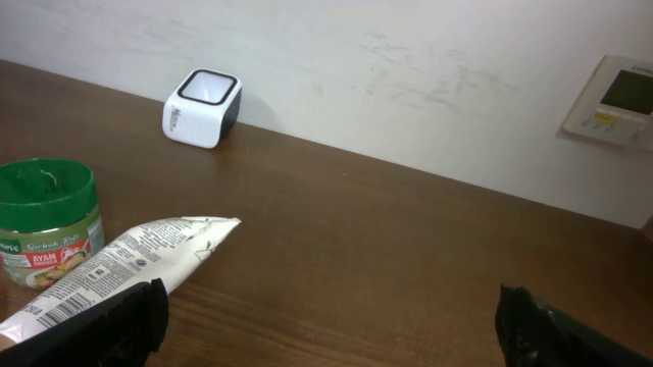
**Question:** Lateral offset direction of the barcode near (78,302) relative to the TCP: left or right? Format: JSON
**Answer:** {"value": "left"}

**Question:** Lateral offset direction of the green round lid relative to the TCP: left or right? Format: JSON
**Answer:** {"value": "left"}

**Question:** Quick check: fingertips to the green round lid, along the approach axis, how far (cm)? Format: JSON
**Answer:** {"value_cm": 13}

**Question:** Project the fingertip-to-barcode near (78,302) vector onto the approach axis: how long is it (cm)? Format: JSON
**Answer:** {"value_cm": 8}

